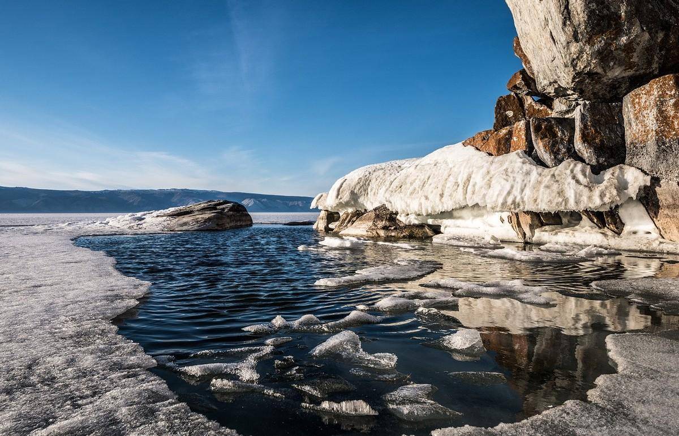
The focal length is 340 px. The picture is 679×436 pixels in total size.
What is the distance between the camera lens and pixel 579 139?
47.2ft

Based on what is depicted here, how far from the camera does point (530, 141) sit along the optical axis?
16266 millimetres

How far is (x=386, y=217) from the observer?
72.6 ft

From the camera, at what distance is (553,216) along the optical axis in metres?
15.6

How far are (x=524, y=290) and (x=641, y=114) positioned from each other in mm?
10609

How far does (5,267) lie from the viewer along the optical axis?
9.70m

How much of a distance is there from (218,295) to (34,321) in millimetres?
2793

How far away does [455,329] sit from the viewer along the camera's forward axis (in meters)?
4.64

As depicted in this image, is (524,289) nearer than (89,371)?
No

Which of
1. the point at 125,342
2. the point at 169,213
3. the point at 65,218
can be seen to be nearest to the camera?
the point at 125,342

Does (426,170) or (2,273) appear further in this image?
(426,170)

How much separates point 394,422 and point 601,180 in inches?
579

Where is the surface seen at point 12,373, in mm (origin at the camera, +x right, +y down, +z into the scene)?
(-3161, 1500, 3314)

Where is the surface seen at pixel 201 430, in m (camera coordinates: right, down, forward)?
(-0.98, 1.51, 2.45)

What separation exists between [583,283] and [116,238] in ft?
77.5

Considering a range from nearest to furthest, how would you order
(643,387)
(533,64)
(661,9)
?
(643,387), (661,9), (533,64)

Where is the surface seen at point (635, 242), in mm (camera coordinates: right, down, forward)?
(11144, 906, 12938)

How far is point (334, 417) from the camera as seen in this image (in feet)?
8.62

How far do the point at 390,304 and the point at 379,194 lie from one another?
17391 millimetres

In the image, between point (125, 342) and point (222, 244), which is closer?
point (125, 342)

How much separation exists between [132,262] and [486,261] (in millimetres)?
11746

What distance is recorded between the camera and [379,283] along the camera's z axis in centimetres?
804

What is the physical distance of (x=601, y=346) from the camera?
3.90 metres
